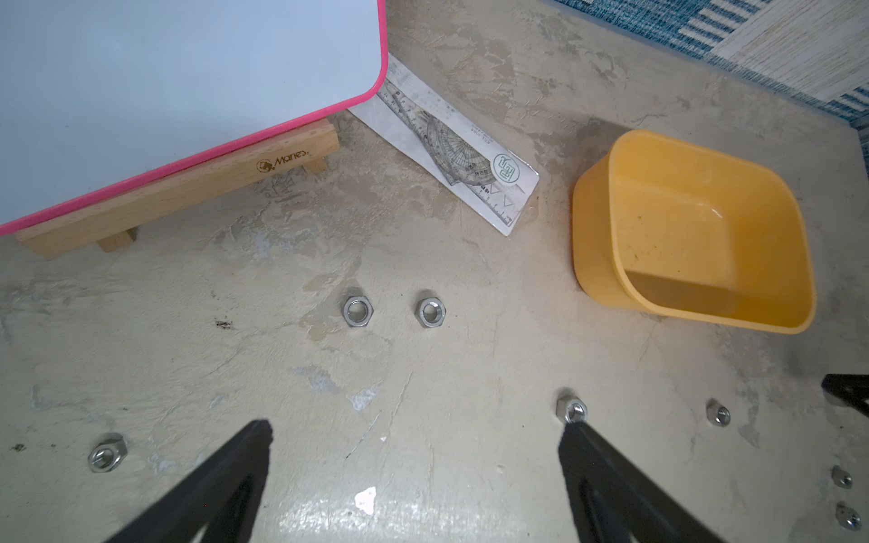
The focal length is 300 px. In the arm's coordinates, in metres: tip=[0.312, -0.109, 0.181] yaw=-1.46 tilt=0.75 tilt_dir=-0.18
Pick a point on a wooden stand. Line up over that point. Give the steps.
Wooden stand: pixel (188, 187)
Going straight down, the gripper lands at: (370, 380)
Error right in the image: about -0.124 m
Error up in the image: about 0.117 m
Image right, in the arm's axes = (cos(yaw), sin(yaw)) = (cos(-1.46), sin(-1.46)) = (0.111, -0.994)
Image up, in the arm's axes = (-sin(yaw), cos(yaw)) = (0.994, 0.111)
Move = error right * image right + error up * image up = -0.124 * (0.111, -0.994) + 0.117 * (0.994, 0.111) = (0.103, 0.136) m
Goal = tip + move = (0.312, -0.109) + (0.103, 0.136) = (0.415, 0.027) m
Distance to move = sqrt(0.103^2 + 0.136^2) = 0.171 m
Already lined up (within 0.02 m)? 0.171 >= 0.02, so no
